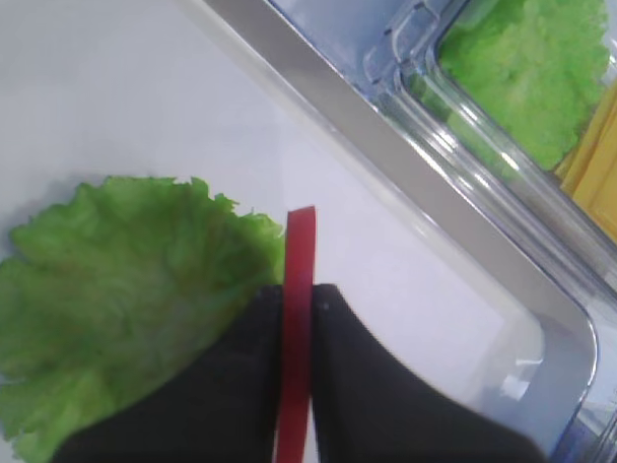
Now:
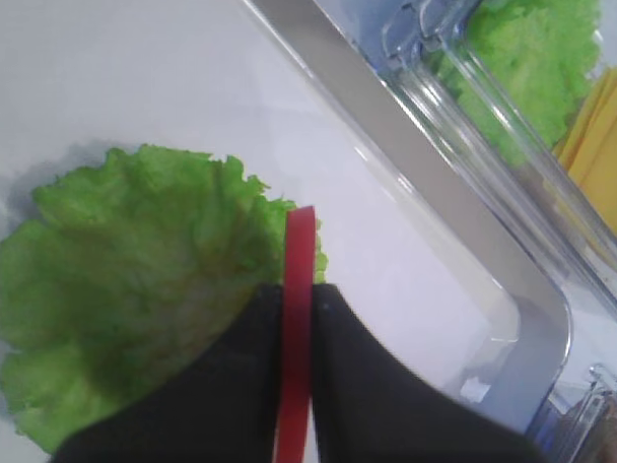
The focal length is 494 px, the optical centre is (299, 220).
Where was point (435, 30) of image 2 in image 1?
[410, 54]
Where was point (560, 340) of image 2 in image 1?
[587, 360]
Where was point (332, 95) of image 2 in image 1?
[327, 121]
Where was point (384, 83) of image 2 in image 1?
[373, 107]
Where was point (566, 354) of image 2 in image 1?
[593, 374]
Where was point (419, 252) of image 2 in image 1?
[427, 271]
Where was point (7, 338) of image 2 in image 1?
[0, 368]
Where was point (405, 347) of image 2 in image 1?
[417, 369]
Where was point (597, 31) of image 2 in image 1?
[606, 35]
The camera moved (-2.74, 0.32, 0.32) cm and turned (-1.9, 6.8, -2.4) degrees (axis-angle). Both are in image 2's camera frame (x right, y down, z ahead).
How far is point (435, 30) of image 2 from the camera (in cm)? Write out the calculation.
In image 1: (410, 54)
Lens distortion: small
Without the rotation = (410, 54) rotated by (1.9, -6.8, 2.4) degrees = (358, 43)
Disparity in x = 358 - 435 = -77 px
Pixels from centre = 358 - 299 = 59 px
Depth = (focal length * move right - pixels from centre * move ahead) / disparity = (494 * (-2.74) - 59 * 0.32) / (-77) = (-1353.56 - 18.88) / (-77) = -1372.44 / (-77) = 17.8 cm
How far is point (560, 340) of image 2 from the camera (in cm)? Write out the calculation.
In image 1: (587, 360)
Lens distortion: small
Without the rotation = (587, 360) rotated by (1.9, -6.8, 2.4) degrees = (506, 345)
Disparity in x = 506 - 560 = -54 px
Pixels from centre = 506 - 299 = 207 px
Depth = (focal length * move right - pixels from centre * move ahead) / disparity = (494 * (-2.74) - 207 * 0.32) / (-54) = (-1353.56 - 66.24) / (-54) = -1419.8 / (-54) = 26.3 cm
